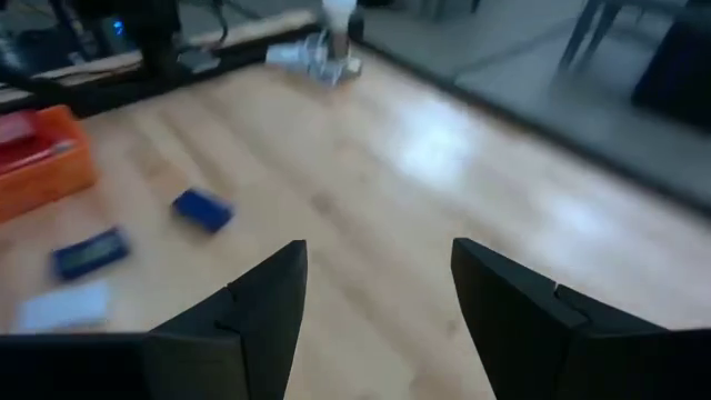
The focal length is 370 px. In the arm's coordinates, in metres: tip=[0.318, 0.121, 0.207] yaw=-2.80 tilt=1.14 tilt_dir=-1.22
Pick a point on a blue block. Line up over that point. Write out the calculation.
Blue block: pixel (202, 209)
Going straight down, the gripper lands: below the image
Error right in the image ≈ -0.179 m
Error up in the image ≈ 0.209 m
Image right, in the arm's axes = (cos(yaw), sin(yaw)) = (cos(-2.80), sin(-2.80)) = (-0.942, -0.335)
Image up, in the arm's axes = (-sin(yaw), cos(yaw)) = (0.335, -0.942)
Move = error right × image right + error up × image up = -0.179 × (-0.942, -0.335) + 0.209 × (0.335, -0.942) = (0.239, -0.137) m
New position = tip + move = (0.318, 0.121) + (0.239, -0.137) = (0.557, -0.016) m
Distance to move = √(0.239² + (-0.137)²) = 0.275 m
Lined up before moving (within 0.02 m)? 0.275 ≥ 0.02, so no
